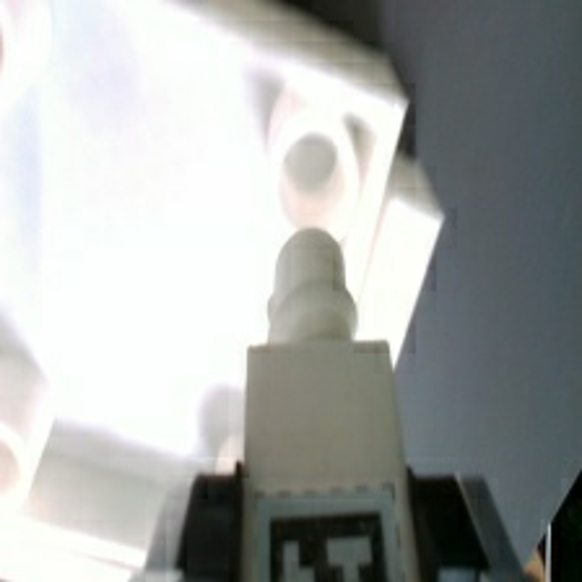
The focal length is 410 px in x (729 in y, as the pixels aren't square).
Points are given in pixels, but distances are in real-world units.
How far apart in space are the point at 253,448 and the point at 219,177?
0.108 metres

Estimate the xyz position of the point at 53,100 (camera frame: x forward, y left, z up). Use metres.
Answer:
(0.156, 0.091, 0.040)

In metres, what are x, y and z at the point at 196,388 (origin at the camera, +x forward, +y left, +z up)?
(0.203, 0.049, -0.028)

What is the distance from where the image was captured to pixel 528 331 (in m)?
0.207

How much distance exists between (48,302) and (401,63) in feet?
0.528

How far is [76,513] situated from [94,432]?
2.3cm

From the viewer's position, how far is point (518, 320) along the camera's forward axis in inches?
8.06

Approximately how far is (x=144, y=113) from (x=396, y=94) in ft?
0.312

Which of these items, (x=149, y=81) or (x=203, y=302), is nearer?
(x=149, y=81)

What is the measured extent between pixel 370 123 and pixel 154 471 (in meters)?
0.154

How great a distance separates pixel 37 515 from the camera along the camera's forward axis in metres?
0.190

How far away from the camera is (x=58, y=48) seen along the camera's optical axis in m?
0.150

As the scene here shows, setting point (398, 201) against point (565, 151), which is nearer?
point (398, 201)

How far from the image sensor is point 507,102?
0.554 ft

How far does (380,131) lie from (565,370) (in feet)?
0.484

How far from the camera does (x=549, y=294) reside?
20.1cm

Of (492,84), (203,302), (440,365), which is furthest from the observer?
(440,365)

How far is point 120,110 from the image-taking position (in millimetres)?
158

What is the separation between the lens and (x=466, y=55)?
6.38 inches

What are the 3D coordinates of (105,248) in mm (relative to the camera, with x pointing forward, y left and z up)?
(176, 81, 9)

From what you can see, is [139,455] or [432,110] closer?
[432,110]

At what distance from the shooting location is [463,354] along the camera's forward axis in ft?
0.688

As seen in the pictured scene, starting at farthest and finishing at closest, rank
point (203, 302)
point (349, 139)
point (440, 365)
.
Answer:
point (440, 365) → point (203, 302) → point (349, 139)
